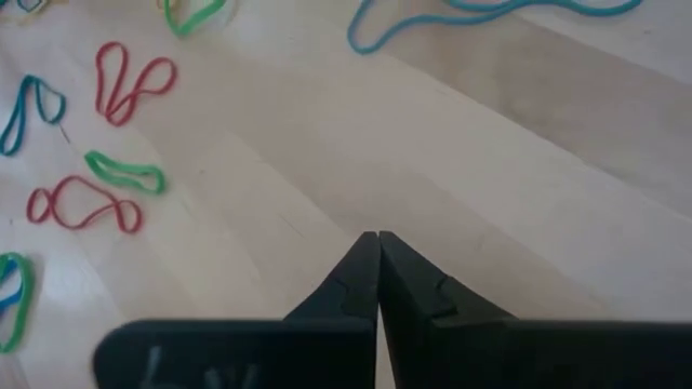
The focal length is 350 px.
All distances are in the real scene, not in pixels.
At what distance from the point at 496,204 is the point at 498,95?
2.14 inches

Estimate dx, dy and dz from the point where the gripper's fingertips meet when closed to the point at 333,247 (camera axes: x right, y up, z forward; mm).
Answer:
(-16, -10, 78)

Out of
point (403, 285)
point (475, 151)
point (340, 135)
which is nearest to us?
point (403, 285)

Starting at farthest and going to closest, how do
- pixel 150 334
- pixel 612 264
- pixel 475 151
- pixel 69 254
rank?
pixel 69 254, pixel 475 151, pixel 612 264, pixel 150 334

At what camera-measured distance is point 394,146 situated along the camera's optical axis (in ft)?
0.612

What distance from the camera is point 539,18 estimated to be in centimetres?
17.2

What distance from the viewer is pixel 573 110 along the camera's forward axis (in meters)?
0.158

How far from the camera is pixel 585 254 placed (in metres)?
0.145

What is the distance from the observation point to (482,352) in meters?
0.043

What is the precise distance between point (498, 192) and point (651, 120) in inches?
2.64

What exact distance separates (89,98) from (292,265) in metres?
0.246

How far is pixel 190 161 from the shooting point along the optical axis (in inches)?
9.36

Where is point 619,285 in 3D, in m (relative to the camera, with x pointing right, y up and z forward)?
(0.110, -0.036, 0.139)

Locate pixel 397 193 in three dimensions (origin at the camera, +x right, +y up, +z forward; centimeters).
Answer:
(2.7, 0.0, 18.0)

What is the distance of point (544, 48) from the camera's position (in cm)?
16.9

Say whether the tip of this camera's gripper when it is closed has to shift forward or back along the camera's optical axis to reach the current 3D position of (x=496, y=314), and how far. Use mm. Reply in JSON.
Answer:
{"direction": "back", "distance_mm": 49}

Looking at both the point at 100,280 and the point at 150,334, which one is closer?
the point at 150,334

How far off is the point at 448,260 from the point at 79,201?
27.9 cm

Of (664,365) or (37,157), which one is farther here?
(37,157)

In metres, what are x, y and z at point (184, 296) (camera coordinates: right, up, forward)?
(-0.098, -0.063, 0.216)

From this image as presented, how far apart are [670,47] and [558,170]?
0.226 feet

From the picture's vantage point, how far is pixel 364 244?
0.094 metres

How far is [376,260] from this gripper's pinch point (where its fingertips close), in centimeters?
2.7

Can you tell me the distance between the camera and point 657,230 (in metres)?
0.138

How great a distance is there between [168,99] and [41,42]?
20.5cm

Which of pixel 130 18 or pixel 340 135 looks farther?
pixel 130 18

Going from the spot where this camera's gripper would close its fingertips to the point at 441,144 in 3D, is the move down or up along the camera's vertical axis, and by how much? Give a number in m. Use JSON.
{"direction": "up", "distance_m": 0.044}
